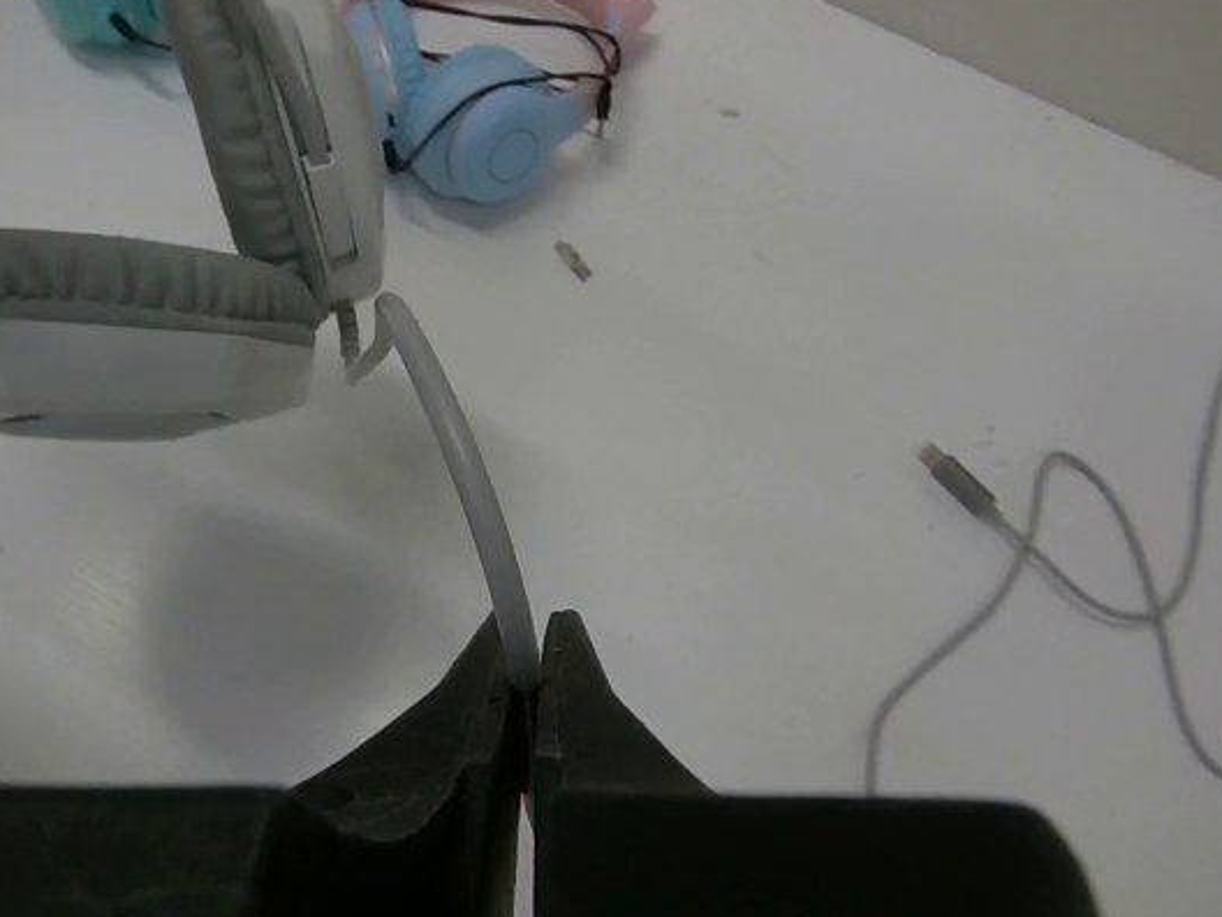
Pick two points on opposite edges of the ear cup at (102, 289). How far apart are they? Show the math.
True size ≈ 2.2 cm
Opposite edges: (100, 322), (106, 236)
Size in pixels = √((106 - 100)² + (322 - 236)²) = 86 px
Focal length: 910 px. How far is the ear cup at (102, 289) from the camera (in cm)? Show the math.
Distance = focal length · true size / size in pixels = 910 · 2.2 / 86 = 23.3 cm
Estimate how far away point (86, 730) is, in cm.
40.0
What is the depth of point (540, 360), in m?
0.503
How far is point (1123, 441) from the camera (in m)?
0.523
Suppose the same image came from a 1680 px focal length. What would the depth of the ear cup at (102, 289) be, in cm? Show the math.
Distance = focal length · true size / size in pixels = 1680 · 2.2 / 86 = 43.0 cm
